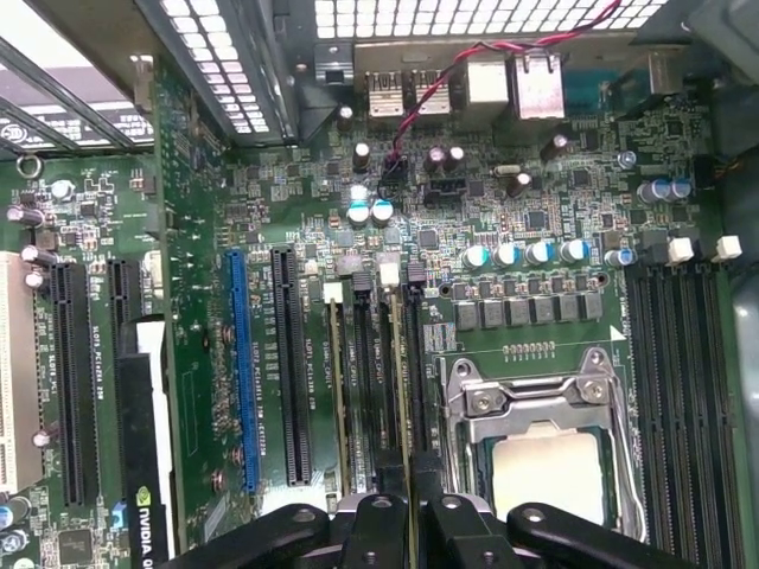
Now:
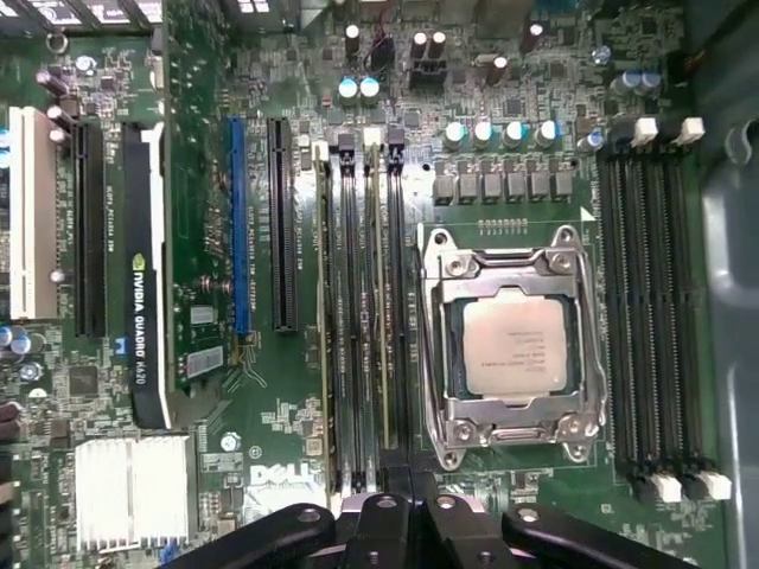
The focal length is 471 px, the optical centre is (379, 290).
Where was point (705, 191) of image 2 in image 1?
[738, 301]
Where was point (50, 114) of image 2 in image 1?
[25, 255]
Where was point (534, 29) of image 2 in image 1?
[557, 140]
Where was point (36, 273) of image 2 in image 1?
[16, 439]
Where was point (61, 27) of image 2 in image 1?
[32, 150]
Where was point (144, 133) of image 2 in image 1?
[140, 328]
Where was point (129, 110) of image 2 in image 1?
[114, 239]
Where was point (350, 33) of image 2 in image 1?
[359, 151]
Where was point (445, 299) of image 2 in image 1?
[472, 439]
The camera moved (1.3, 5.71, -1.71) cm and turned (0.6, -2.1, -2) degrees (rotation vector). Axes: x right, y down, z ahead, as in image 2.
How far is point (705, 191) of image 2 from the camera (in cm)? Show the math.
Match in image 1: (738, 301)
Lens distortion: small
With the camera's turn undone = (738, 301) rotated by (-0.6, 2.1, 2) degrees = (766, 320)
Parallax in y = 320 - 191 = 129 px
Pixels from centre = 320 - 290 = 30 px
Depth = (focal length * move down - pixels from centre * move ahead) / parallax = (471 * 5.71 - 30 * (-1.71)) / 129 = (2689.41 - (-51.3)) / 129 = 2740.71 / 129 = 21.2 cm
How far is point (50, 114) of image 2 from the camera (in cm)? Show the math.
Match in image 1: (25, 255)
Lens distortion: small
With the camera's turn undone = (25, 255) rotated by (-0.6, 2.1, 2) degrees = (53, 249)
Parallax in y = 249 - 114 = 135 px
Pixels from centre = 249 - 290 = -41 px
Depth = (focal length * move down - pixels from centre * move ahead) / parallax = (471 * 5.71 - (-41) * (-1.71)) / 135 = (2689.41 - 70.11) / 135 = 2619.3 / 135 = 19.4 cm
